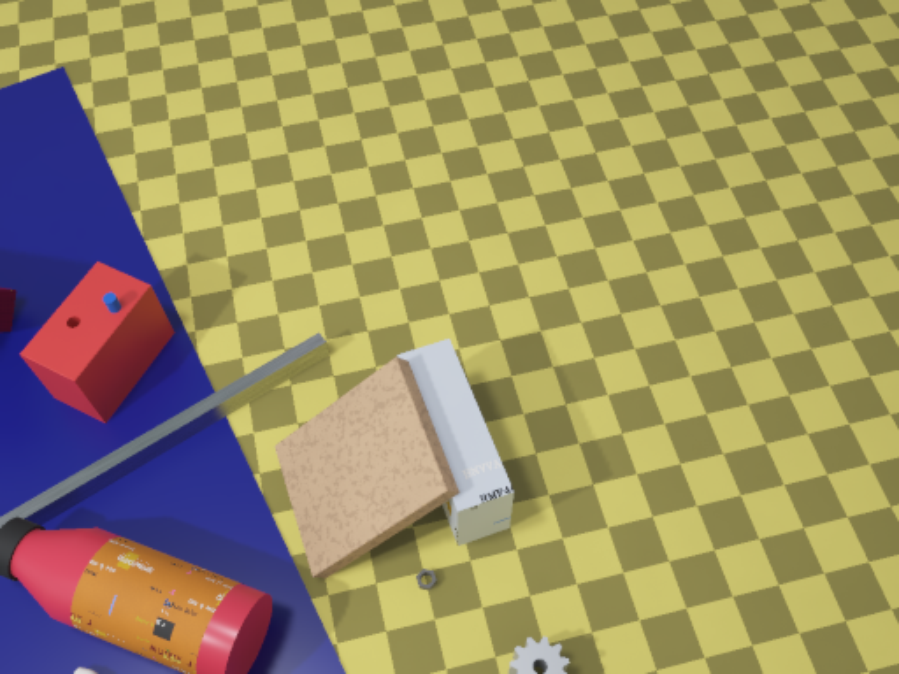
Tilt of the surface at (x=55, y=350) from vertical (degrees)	90
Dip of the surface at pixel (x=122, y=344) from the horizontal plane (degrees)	90
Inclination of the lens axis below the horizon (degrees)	59
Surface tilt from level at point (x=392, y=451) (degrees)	36
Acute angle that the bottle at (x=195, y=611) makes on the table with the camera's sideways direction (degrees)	21
